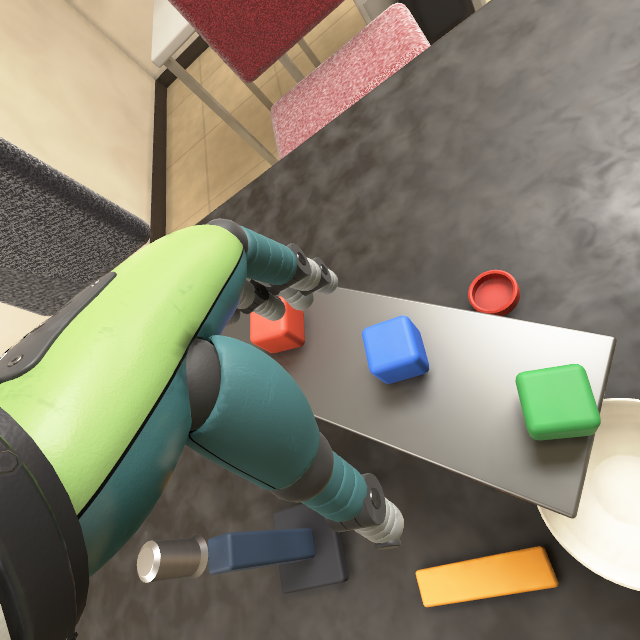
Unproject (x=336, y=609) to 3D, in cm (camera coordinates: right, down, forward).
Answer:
(1.7, 30.4, 44.5)

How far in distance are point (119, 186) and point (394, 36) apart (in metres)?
1.916

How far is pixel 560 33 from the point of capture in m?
0.527

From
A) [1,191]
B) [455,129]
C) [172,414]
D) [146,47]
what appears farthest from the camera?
[146,47]

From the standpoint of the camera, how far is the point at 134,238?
1027 mm

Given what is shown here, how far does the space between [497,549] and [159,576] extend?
287 mm

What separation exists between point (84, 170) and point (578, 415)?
2.606 meters

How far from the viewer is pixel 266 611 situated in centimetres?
49.0

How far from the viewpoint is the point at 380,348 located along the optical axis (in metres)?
0.336

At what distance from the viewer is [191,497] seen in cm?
61.9

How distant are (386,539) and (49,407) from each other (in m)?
0.126

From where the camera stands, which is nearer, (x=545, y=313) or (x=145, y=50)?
(x=545, y=313)

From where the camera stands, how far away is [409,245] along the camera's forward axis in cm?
54.9

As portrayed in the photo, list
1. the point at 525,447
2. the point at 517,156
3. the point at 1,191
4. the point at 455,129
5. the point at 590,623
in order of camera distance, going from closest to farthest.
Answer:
1. the point at 525,447
2. the point at 590,623
3. the point at 517,156
4. the point at 455,129
5. the point at 1,191

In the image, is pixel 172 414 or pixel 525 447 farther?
pixel 525 447

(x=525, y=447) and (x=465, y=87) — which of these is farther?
(x=465, y=87)

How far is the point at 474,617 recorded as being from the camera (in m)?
0.374

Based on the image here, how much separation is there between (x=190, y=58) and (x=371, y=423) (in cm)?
366.0

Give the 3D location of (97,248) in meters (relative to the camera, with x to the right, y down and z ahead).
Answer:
(-0.541, -0.174, 1.030)

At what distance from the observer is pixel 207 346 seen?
10.1 cm

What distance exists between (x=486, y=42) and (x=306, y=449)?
67.9 cm

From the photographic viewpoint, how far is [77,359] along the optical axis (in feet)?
0.259

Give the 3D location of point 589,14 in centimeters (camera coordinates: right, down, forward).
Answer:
(32.6, -37.0, 51.3)
